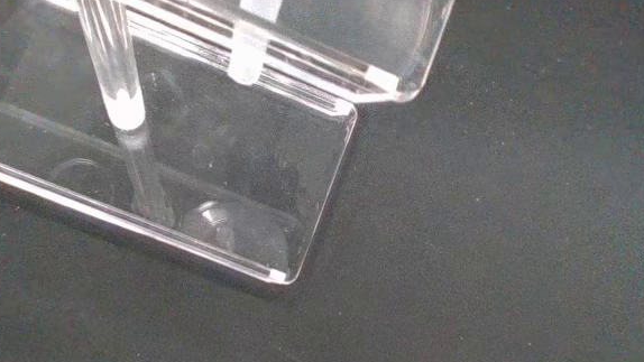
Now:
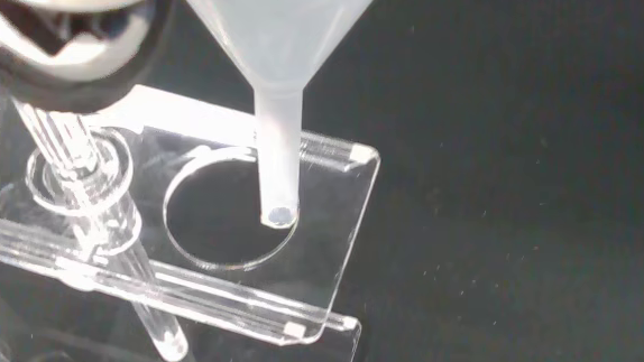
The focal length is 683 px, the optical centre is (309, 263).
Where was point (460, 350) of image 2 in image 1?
[465, 154]
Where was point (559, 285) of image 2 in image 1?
[582, 91]
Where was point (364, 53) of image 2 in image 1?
out of view
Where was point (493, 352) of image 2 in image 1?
[500, 161]
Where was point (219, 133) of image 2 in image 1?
out of view
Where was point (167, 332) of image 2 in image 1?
[123, 90]
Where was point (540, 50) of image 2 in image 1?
out of view
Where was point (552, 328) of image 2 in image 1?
[568, 141]
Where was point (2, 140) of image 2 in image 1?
out of view
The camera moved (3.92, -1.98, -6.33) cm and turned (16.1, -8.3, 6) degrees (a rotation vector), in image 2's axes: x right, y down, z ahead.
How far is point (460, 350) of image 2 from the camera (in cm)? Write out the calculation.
Match in image 1: (465, 154)
Lens distortion: small
Corrected for the turn = (465, 154) rotated by (-16.1, 8.3, -6) degrees = (569, 325)
Shift in x = 569 − 460 = 109 px
Pixels from centre = 569 − 309 = 260 px
Depth = (focal length × move right − pixels from centre × move ahead) ÷ shift = (683 × 3.92 − 260 × (-6.33)) ÷ 109 = (2677.36 − (-1645.8)) ÷ 109 = 4323.16 ÷ 109 = 39.7 cm
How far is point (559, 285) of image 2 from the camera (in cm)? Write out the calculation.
Match in image 1: (582, 91)
Lens distortion: small
Corrected for the turn = (582, 91) rotated by (-16.1, 8.3, -6) degrees = (681, 248)
Shift in x = 681 − 559 = 122 px
Pixels from centre = 681 − 309 = 372 px
Depth = (focal length × move right − pixels from centre × move ahead) ÷ shift = (683 × 3.92 − 372 × (-6.33)) ÷ 122 = (2677.36 − (-2354.76)) ÷ 122 = 5032.12 ÷ 122 = 41.2 cm
